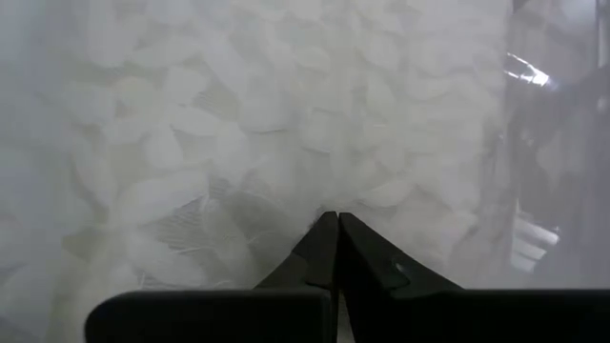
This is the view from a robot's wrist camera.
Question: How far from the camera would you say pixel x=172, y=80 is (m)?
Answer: 0.115 m.

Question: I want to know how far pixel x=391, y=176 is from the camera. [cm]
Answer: 13.2 cm.

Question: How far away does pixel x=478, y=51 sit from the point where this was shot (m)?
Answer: 0.156 m.

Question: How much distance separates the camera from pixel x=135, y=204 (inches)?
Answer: 4.1 in.

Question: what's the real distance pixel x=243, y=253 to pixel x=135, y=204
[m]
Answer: 0.041 m.

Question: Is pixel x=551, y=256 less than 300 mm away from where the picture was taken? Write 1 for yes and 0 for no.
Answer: 1

